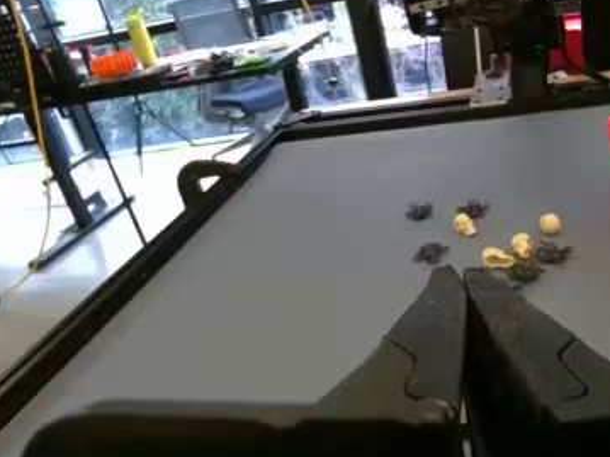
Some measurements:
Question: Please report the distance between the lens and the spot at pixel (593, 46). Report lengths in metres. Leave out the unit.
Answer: 0.891

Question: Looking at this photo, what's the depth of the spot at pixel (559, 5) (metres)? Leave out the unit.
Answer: 0.514

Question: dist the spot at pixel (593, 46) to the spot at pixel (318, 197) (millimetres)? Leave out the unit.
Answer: 641

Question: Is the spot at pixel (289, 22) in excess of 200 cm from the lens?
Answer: Yes

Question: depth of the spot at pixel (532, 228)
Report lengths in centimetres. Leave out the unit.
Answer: 43.3

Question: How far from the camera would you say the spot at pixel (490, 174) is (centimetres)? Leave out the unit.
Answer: 54.6

